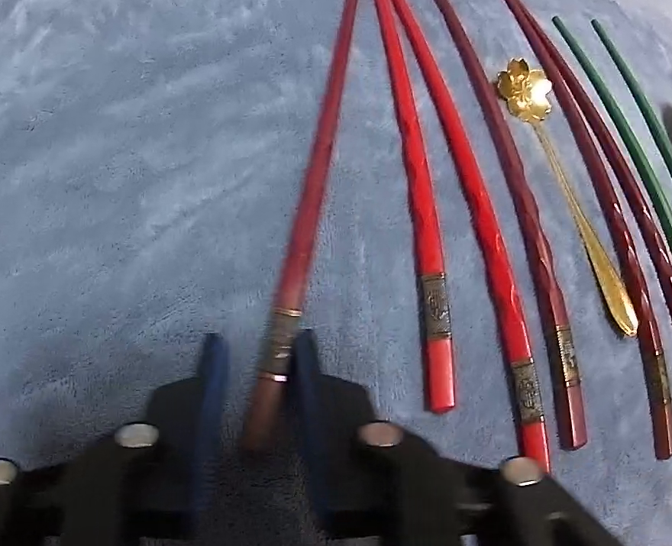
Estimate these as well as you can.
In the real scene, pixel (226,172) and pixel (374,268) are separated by 2.2 inches, point to point.
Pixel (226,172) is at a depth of 5.6 inches.
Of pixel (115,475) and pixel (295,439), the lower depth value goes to pixel (115,475).
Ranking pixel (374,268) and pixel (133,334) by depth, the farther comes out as pixel (374,268).
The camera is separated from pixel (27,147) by 5.3 inches.
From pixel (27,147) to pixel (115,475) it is 5.0 inches.
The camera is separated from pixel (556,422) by 5.2 inches.
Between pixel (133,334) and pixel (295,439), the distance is 2.1 inches.
